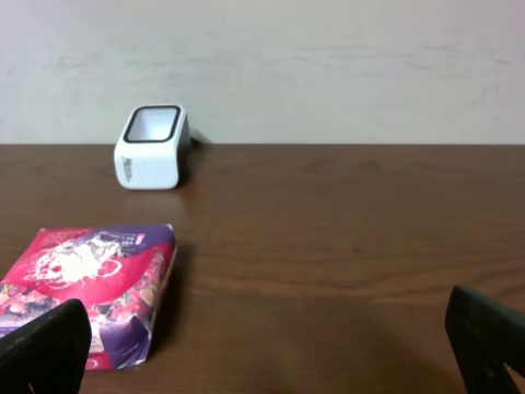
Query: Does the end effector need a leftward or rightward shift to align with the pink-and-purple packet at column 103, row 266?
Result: left
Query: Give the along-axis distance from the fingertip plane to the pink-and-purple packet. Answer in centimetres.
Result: 16.0 cm
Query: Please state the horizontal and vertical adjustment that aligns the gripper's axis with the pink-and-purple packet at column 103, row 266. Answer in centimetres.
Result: left by 12.5 cm and down by 9.7 cm
